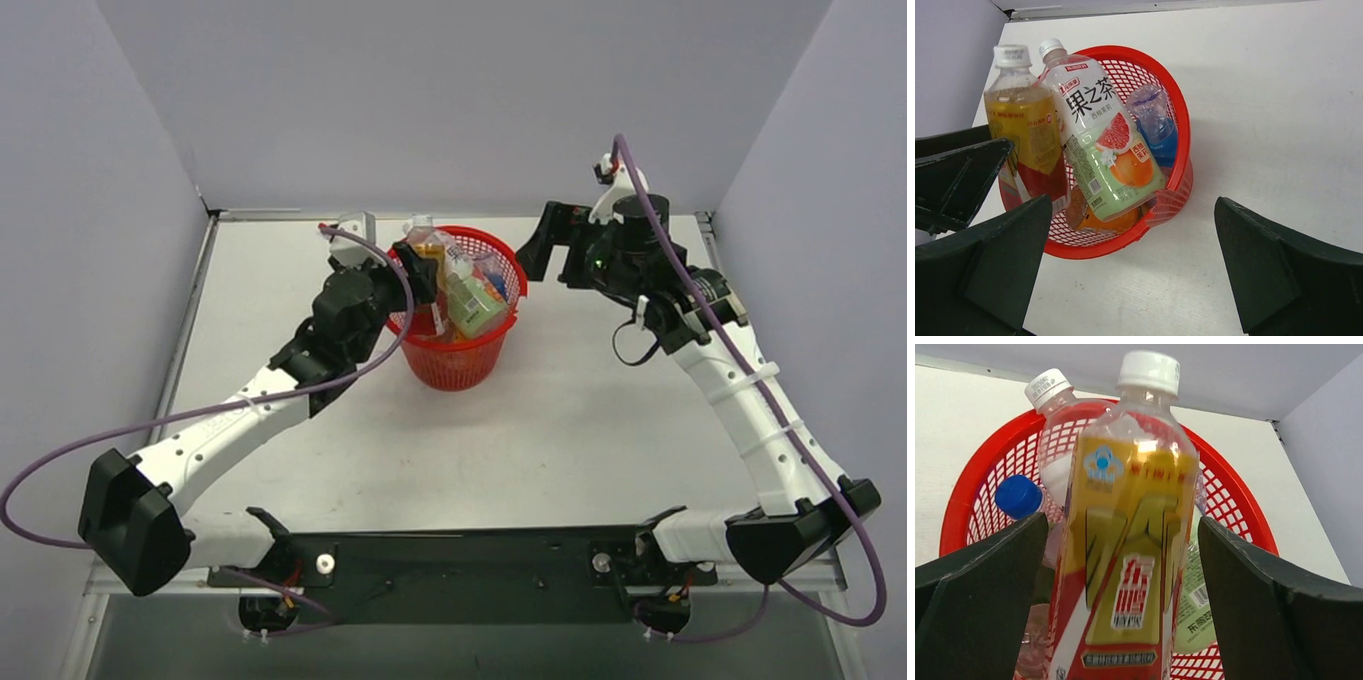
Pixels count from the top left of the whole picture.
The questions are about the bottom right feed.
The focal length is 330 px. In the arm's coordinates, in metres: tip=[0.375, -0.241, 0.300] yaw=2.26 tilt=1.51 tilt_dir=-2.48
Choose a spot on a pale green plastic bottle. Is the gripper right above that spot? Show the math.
Pale green plastic bottle: at (1197, 610)
Where the gripper would land: (1120, 522)
Gap right in the image ≈ 0.090 m
Gap up in the image ≈ -0.012 m
Image right, in the arm's axes = (cos(yaw), sin(yaw)) = (cos(2.26), sin(2.26)) = (-0.636, 0.772)
Image up, in the arm's axes = (-sin(yaw), cos(yaw)) = (-0.772, -0.636)
Move = gap right × image right + gap up × image up = 0.090 × (-0.636, 0.772) + (-0.012) × (-0.772, -0.636) = (-0.048, 0.077) m
Goal = tip + move = (0.375, -0.241) + (-0.048, 0.077) = (0.327, -0.164) m
Distance to move = √((-0.048)² + 0.077²) = 0.091 m
Lined up (within 0.02 m)? 0.091 ≥ 0.02, so no
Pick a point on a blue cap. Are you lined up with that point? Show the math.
Blue cap: at (1020, 496)
Where the gripper would land: (1120, 522)
Gap right in the image ≈ -0.041 m
Gap up in the image ≈ 0.048 m
Image right, in the arm's axes = (cos(yaw), sin(yaw)) = (cos(2.26), sin(2.26)) = (-0.636, 0.772)
Image up, in the arm's axes = (-sin(yaw), cos(yaw)) = (-0.772, -0.636)
Move = gap right × image right + gap up × image up = -0.041 × (-0.636, 0.772) + 0.048 × (-0.772, -0.636) = (-0.011, -0.062) m
Goal = tip + move = (0.375, -0.241) + (-0.011, -0.062) = (0.364, -0.303) m
Distance to move = √((-0.011)² + (-0.062)²) = 0.063 m
Lined up (within 0.02 m)? 0.063 ≥ 0.02, so no
